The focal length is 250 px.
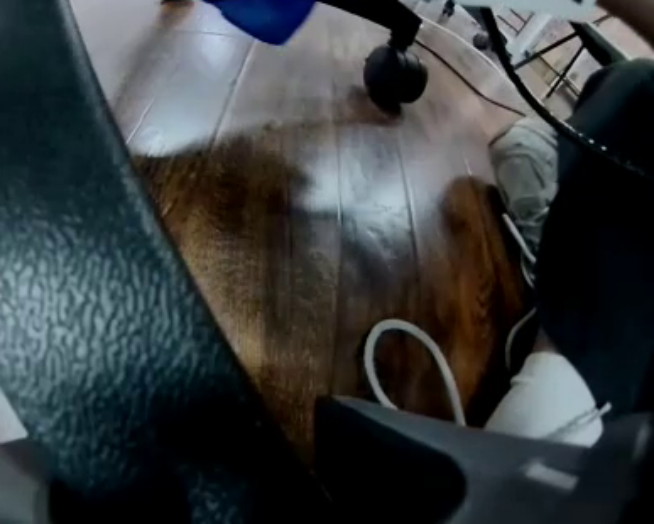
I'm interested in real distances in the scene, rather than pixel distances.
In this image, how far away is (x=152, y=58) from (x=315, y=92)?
0.178m

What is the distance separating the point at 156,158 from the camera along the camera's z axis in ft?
0.488

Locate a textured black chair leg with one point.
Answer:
(58, 276)

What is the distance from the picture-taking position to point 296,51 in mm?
270

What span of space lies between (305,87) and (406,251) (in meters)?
0.193

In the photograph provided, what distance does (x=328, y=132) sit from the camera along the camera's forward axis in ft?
0.724

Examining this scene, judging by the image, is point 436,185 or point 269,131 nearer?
point 269,131

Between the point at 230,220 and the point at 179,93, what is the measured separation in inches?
5.67

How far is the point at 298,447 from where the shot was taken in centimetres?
11.9

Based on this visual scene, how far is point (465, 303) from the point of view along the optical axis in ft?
0.670

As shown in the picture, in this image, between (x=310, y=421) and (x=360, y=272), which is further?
(x=360, y=272)

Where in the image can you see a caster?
[392,75]

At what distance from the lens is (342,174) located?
20.5 centimetres

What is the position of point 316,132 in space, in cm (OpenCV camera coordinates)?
(-0.5, -11.4, 21.5)

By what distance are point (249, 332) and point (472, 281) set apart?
0.623ft

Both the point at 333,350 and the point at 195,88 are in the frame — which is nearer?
the point at 333,350

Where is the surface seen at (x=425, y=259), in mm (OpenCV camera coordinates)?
(77, -2, 203)

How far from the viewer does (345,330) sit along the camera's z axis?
0.509 ft

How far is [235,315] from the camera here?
132 millimetres
